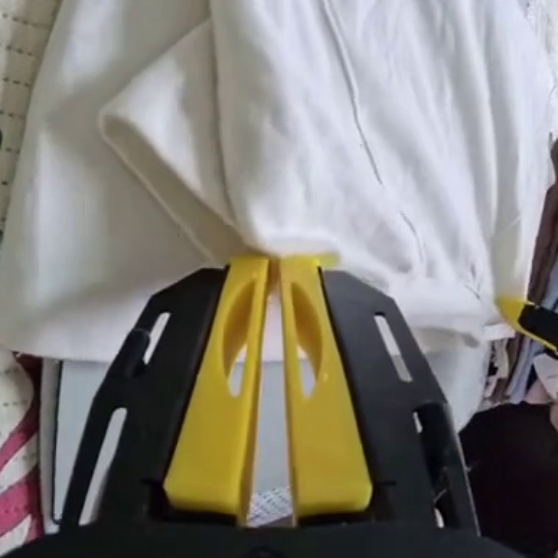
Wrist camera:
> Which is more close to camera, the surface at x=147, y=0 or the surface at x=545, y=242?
Between the surface at x=147, y=0 and the surface at x=545, y=242, the one more in the foreground is the surface at x=147, y=0.
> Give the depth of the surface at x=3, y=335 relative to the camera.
The photo places the surface at x=3, y=335 at a depth of 13.2 centimeters.
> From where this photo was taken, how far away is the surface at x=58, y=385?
The distance from the camera to the surface at x=58, y=385 comes out to 14.9 centimeters.
